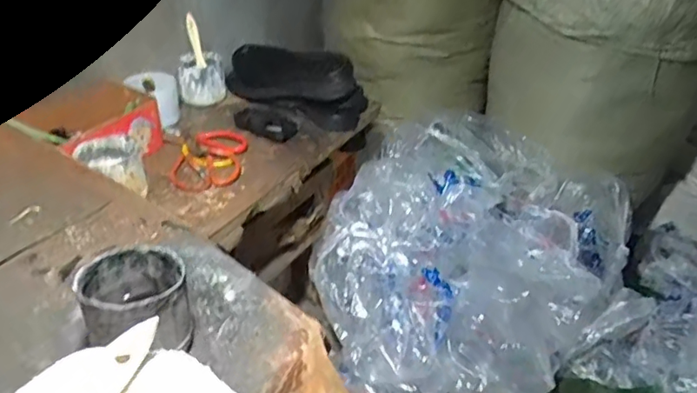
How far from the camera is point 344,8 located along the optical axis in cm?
131.9

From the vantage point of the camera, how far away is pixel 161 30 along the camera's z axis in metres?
1.105

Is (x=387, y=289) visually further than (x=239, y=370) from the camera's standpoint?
Yes

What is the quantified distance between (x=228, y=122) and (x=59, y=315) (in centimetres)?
53.6

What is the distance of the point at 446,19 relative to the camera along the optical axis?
133.1 centimetres

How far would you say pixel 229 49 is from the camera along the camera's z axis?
125.3 centimetres

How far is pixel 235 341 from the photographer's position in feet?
1.762

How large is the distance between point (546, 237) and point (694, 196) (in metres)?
0.692

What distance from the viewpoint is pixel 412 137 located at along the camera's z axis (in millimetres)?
1294

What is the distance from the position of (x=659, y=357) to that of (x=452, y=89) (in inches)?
32.09

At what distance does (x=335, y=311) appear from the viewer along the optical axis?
108.1cm

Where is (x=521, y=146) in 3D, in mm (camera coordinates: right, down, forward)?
(429, -124, 1338)

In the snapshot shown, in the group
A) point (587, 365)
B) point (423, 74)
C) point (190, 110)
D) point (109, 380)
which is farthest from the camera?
point (423, 74)

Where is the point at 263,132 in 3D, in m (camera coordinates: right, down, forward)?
(-0.158, -0.119, 1.005)

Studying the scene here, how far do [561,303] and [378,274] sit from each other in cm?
38.0

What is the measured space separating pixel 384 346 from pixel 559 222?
0.497 m

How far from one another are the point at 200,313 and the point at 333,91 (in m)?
0.613

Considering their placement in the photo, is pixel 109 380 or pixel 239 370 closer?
pixel 109 380

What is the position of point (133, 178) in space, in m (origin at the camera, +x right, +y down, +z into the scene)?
(-0.301, -0.025, 0.756)

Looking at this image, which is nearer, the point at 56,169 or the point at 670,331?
the point at 56,169

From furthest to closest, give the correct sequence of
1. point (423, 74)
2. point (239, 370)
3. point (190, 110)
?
1. point (423, 74)
2. point (190, 110)
3. point (239, 370)

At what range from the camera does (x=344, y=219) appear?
1155 millimetres

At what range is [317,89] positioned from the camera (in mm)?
1086
